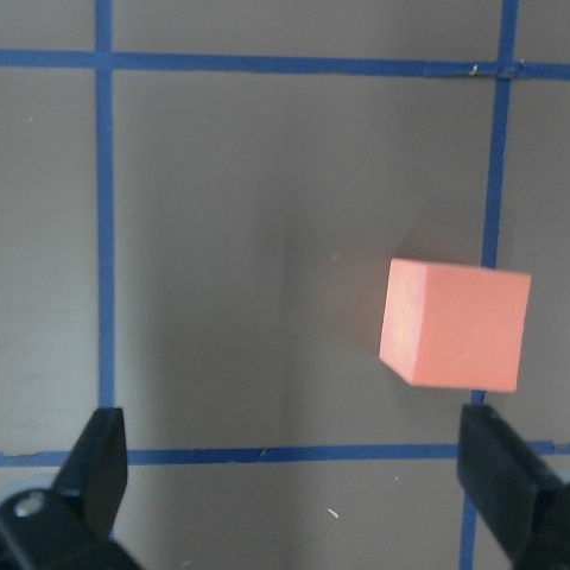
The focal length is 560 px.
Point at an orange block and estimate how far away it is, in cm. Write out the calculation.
Position in the image: (453, 317)
Opposite edges: (383, 318), (521, 336)
Apparent size = sqrt((521 - 383)^2 + (336 - 318)^2) = 139 px
Actual size: about 7.8 cm
Distance from the camera = focal length * actual size / apparent size = 560 * 7.8 / 139 = 31.4 cm
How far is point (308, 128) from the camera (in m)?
0.331
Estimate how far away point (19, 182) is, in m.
0.325
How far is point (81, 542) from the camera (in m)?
0.082
